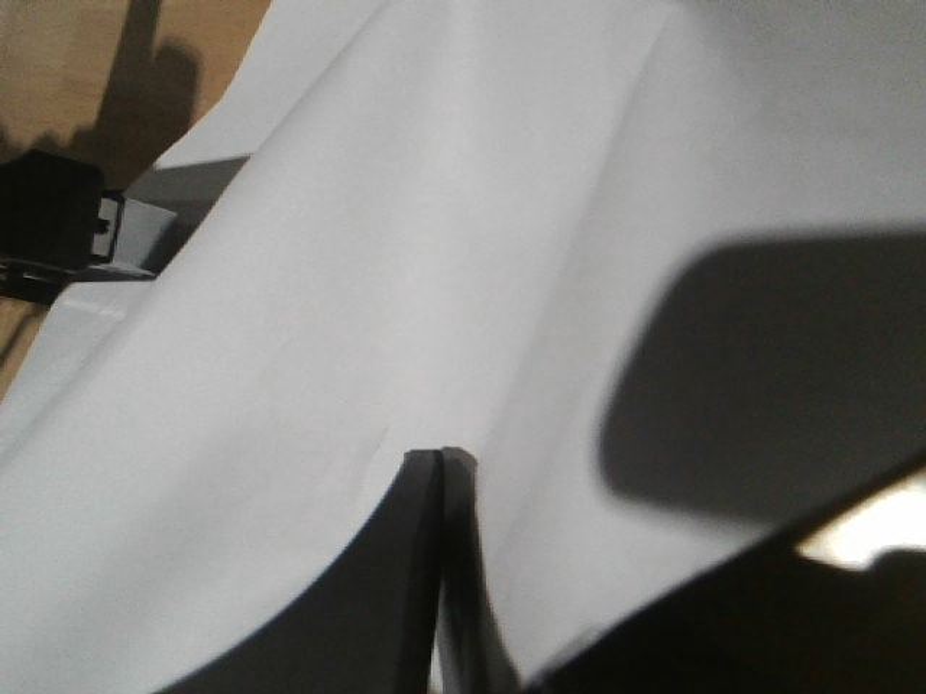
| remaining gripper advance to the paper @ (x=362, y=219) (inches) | 2.5 |
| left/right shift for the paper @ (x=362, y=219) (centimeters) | left by 2.3 |
